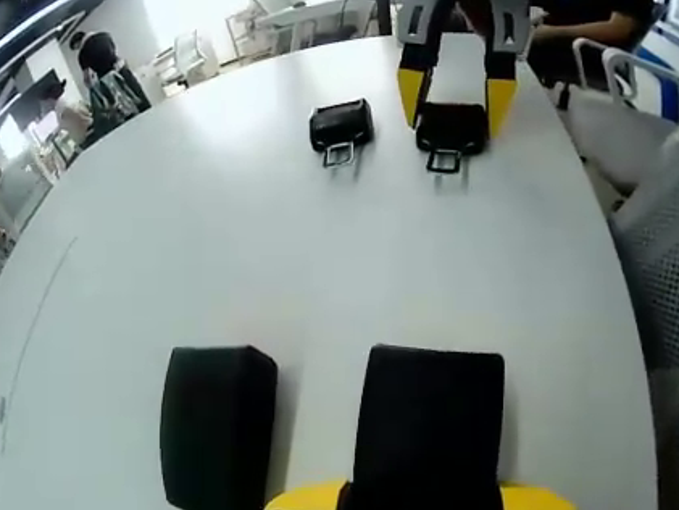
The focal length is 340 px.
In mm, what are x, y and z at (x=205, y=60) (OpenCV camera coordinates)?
(-1832, -2521, 3661)

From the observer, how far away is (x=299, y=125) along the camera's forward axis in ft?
1.005

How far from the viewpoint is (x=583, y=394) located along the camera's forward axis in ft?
0.355

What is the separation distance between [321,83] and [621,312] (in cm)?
37.6

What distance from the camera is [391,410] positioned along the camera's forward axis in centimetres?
10.0

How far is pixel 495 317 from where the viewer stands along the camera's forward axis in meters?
0.143

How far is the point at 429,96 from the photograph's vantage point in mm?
294

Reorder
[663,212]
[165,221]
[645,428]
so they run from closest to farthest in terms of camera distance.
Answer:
[645,428]
[663,212]
[165,221]

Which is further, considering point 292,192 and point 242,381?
point 292,192

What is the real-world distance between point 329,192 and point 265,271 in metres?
0.069

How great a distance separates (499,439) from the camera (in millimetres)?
85

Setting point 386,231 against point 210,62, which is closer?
point 386,231

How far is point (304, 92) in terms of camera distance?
0.362 meters

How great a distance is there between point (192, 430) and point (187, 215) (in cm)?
18.7

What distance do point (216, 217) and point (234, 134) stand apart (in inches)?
5.26

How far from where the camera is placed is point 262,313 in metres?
0.178

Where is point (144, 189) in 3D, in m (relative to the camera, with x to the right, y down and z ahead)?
(-0.215, -0.079, 0.327)

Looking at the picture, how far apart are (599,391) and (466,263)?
0.297 feet

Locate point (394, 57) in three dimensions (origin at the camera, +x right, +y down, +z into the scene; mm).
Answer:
(55, -263, 394)

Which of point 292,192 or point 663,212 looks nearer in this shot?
point 663,212

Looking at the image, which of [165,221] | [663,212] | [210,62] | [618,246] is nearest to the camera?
[663,212]

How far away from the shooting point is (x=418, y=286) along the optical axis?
16.4 centimetres

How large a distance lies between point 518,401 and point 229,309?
0.509ft
